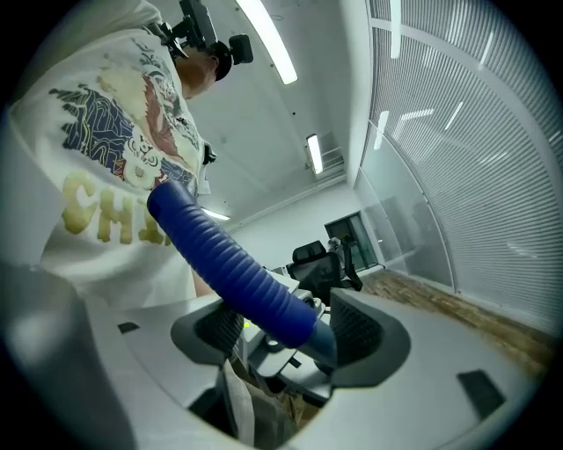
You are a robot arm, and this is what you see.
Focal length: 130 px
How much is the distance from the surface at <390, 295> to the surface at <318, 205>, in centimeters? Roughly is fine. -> 308
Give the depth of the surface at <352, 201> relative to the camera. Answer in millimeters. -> 3778
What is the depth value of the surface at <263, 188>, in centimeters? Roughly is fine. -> 418
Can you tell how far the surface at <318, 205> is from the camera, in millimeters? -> 4105
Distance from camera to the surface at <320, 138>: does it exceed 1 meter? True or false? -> true
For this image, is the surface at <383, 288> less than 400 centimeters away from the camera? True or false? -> true
